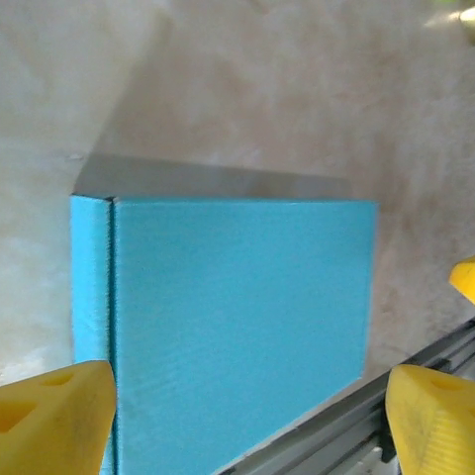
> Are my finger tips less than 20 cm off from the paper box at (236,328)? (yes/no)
yes
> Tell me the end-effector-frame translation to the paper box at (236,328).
left 0.7 cm; down 4.3 cm; forward 7.5 cm
